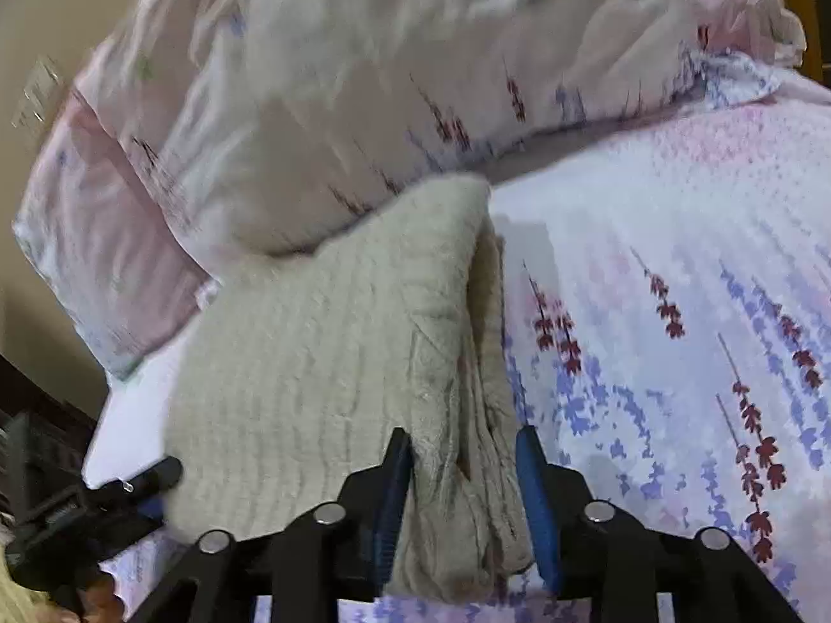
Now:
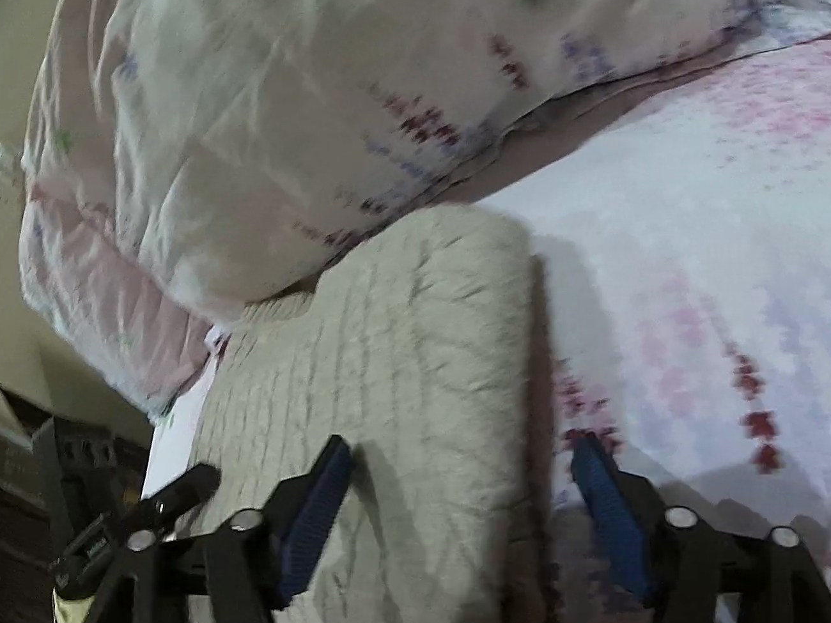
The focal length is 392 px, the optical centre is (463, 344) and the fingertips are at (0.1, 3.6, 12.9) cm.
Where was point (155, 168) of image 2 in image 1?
[229, 115]
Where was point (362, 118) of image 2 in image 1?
[411, 115]
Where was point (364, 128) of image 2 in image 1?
[410, 122]
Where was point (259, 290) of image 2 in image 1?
[276, 242]
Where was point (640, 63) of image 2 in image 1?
[607, 111]
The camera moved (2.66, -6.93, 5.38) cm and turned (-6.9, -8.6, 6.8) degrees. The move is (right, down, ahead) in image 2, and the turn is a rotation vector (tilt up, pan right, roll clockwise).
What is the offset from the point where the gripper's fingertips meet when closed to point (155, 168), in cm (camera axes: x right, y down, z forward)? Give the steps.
Same point in image 1: (229, 115)
Lens distortion: too large to triangulate
Depth by eye ≈ 16.4 cm
Right of the camera ≈ -18.7 cm
Down from the camera ≈ -10.7 cm
Offset = (right, down, depth) - fingertips = (-18.7, -10.7, 16.4) - (0.1, 3.6, 12.9) = (-18.8, -14.3, 3.5) cm
Between the fingers? no
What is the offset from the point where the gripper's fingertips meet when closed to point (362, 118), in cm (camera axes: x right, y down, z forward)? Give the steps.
Same point in image 1: (411, 115)
Lens distortion: significant, but it mostly cancels in the depth
Without the rotation = (411, 115) rotated by (6.9, 8.6, -6.8) degrees = (437, 56)
Disparity in x = 437 - 362 = 75 px
Pixels from centre = 437 - 463 = -26 px
Depth = (focal length × move right - pixels from centre × move ahead) / disparity = (392 × 2.66 - (-26) × 5.38) / 75 = (1042.72 - (-139.88)) / 75 = 1182.6 / 75 = 15.8 cm
Right of the camera ≈ -4.7 cm
Down from the camera ≈ -10.6 cm
Offset = (right, down, depth) - fingertips = (-4.7, -10.6, 15.8) - (0.1, 3.6, 12.9) = (-4.8, -14.2, 2.9) cm
Between the fingers? no
